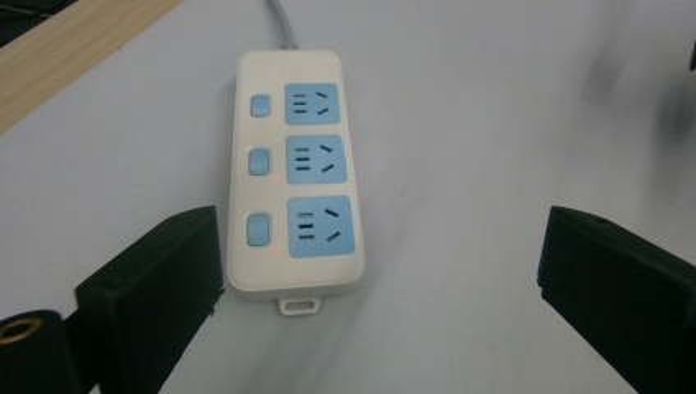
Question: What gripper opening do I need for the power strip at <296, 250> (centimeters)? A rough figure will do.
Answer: Approximately 7 centimeters.

